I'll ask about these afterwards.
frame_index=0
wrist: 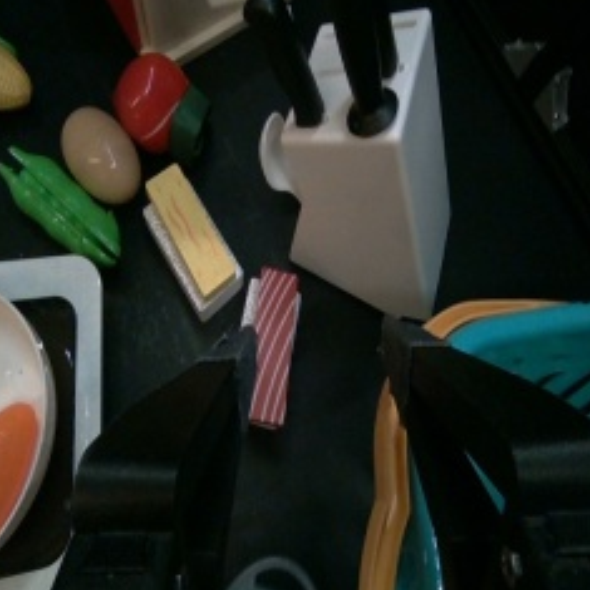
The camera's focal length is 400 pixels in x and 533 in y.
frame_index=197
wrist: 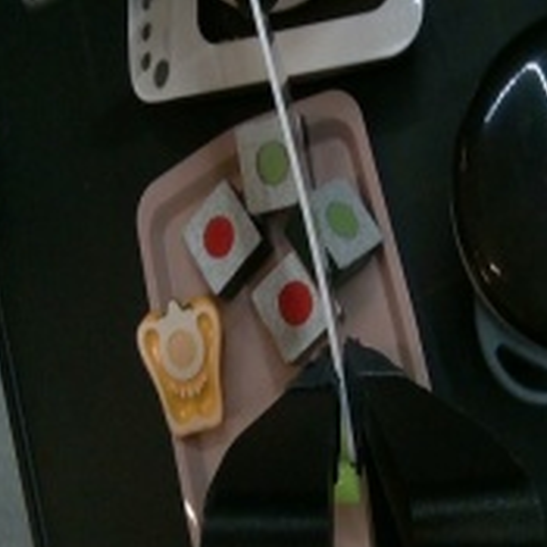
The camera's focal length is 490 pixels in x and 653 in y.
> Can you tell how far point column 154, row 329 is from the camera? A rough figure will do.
292 millimeters
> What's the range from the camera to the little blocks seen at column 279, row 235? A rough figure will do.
294 millimeters
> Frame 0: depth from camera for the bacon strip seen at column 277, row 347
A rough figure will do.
255 millimeters
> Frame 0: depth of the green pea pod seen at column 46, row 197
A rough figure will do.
274 millimeters
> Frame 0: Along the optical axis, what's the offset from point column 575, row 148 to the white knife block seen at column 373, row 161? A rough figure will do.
-165 millimeters
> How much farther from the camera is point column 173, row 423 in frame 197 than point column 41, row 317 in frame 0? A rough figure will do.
49 millimeters
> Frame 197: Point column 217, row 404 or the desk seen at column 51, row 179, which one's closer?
point column 217, row 404
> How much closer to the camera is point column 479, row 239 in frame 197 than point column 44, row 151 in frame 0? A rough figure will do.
113 millimeters
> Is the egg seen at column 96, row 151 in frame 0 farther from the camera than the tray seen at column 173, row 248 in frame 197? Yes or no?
no
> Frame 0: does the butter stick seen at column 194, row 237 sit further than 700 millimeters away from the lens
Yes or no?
no
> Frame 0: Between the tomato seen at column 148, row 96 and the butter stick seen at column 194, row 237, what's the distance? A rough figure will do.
91 millimeters
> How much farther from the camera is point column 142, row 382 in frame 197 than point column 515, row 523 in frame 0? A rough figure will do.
242 millimeters
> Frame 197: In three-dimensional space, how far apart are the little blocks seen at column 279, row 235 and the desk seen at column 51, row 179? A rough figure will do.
177 millimeters
